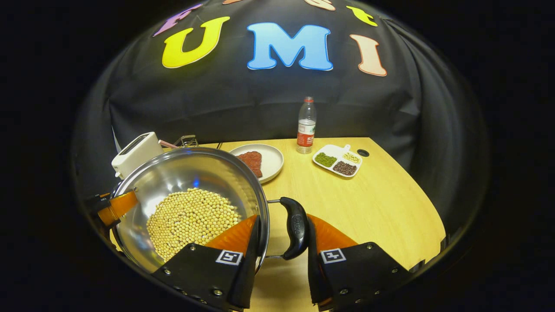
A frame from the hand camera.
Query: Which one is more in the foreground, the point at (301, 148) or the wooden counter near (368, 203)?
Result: The wooden counter near (368, 203)
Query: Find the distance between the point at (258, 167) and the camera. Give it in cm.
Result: 42.1 cm
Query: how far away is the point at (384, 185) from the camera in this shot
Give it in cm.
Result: 34.5 cm
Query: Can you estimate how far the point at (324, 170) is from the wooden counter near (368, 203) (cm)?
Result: 18.9 cm
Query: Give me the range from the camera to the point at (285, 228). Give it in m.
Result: 0.263 m
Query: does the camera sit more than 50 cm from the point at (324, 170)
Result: No
